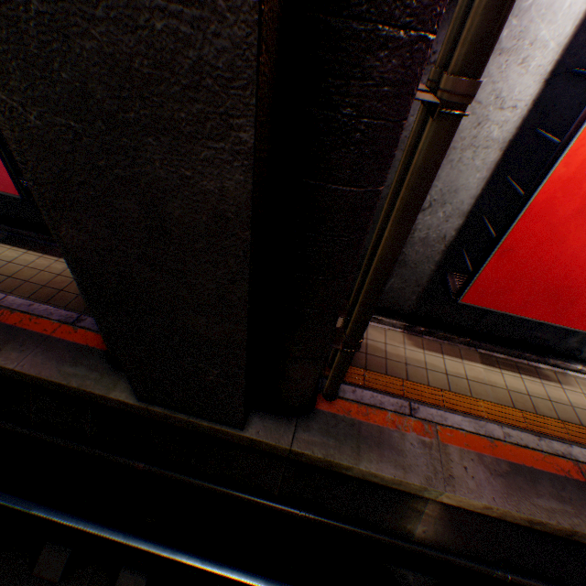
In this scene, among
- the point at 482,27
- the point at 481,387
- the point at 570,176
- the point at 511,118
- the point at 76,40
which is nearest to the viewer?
the point at 76,40

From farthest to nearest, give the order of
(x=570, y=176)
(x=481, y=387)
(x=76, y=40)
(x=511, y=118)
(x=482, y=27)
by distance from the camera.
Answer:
(x=481, y=387)
(x=511, y=118)
(x=570, y=176)
(x=482, y=27)
(x=76, y=40)

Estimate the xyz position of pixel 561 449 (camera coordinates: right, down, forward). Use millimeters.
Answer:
(3916, 2275, 4270)

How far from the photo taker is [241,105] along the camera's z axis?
1.41 metres

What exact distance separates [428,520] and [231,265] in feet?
15.0

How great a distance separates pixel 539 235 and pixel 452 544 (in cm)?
432

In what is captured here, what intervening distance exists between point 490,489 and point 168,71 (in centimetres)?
530

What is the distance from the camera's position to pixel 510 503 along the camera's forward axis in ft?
12.0

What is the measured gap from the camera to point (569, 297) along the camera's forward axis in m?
3.89

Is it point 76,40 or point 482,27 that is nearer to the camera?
point 76,40

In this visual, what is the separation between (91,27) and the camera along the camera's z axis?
4.40ft

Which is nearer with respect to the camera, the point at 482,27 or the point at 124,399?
the point at 482,27

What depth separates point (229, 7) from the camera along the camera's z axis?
1192 mm

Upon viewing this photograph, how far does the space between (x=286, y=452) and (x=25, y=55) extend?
14.3 feet

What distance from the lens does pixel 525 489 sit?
150 inches

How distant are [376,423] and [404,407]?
543mm

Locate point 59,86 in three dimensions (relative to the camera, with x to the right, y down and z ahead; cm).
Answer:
(-122, -108, 154)

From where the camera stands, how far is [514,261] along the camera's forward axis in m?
3.74

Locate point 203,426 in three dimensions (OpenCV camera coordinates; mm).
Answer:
(-1212, 1809, 3979)

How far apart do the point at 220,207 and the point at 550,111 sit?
12.8 feet

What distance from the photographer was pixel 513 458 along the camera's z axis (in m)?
4.09

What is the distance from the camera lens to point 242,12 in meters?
1.19

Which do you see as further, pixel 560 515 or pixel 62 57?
pixel 560 515
